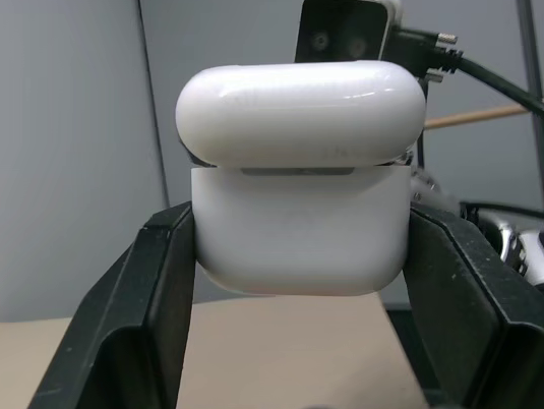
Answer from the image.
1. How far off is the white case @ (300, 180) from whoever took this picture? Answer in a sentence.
The white case @ (300, 180) sits about 87 mm away.
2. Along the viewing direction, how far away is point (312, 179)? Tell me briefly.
87 mm from the camera.
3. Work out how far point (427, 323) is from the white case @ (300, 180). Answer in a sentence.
It comes to 39 mm.
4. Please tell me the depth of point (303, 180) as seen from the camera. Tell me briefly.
About 87 mm.
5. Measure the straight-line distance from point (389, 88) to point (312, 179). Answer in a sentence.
It comes to 25 mm.
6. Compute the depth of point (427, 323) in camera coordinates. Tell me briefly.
Maybe 82 mm.
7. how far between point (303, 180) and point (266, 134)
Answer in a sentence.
It's about 16 mm.
